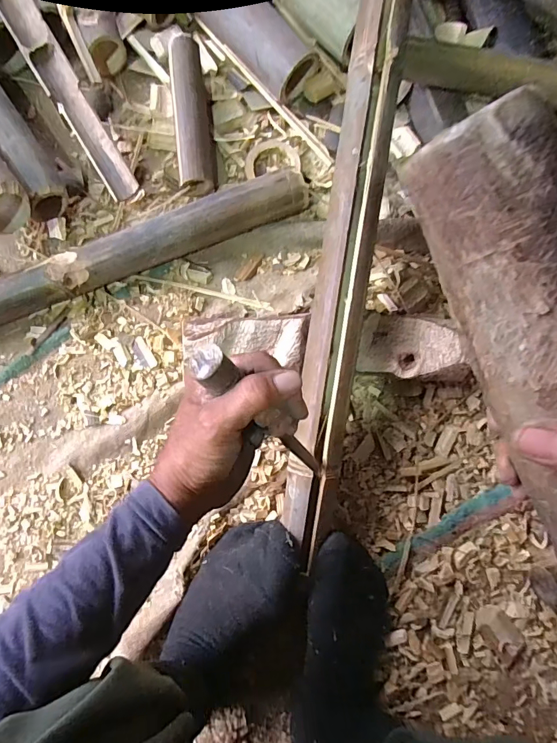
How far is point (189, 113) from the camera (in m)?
0.539
